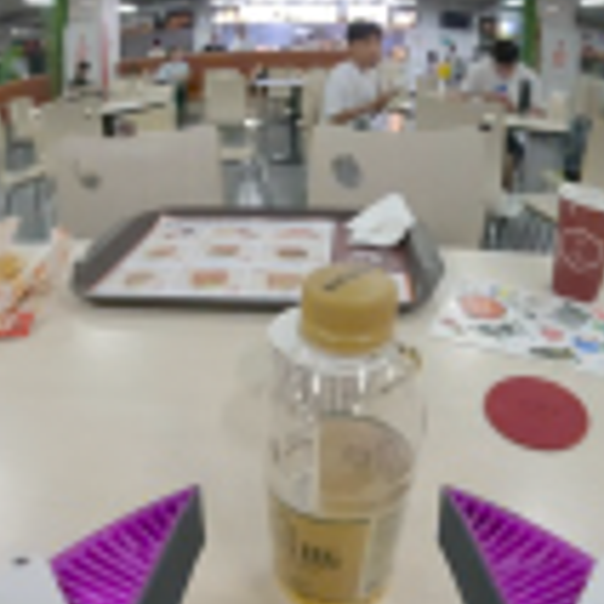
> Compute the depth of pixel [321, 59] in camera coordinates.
It's roughly 5882 mm from the lens.
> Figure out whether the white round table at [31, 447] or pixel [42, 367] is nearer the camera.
The closer one is the white round table at [31, 447].
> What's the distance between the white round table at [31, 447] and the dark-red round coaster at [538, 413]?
Approximately 390 mm.
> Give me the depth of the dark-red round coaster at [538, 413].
It's 354 mm away.
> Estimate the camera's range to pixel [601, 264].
494 mm from the camera.
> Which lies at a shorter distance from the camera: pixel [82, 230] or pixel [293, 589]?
The closer one is pixel [293, 589].
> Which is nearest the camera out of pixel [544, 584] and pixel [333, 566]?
The nearer one is pixel [544, 584].
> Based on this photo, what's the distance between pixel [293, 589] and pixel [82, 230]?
Roughly 891 mm.
